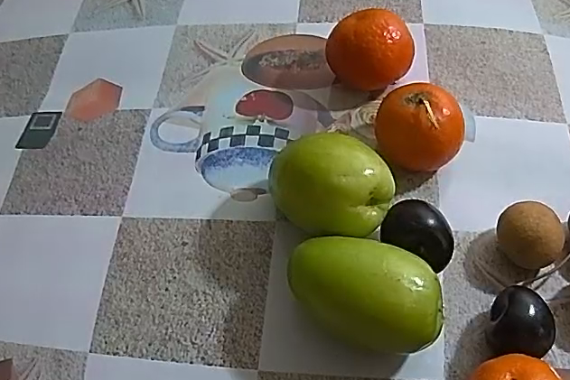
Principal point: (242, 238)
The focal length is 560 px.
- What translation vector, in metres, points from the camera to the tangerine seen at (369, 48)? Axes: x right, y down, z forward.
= (0.049, -0.096, 0.223)
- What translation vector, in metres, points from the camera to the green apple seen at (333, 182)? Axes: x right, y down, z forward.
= (0.027, -0.029, 0.184)
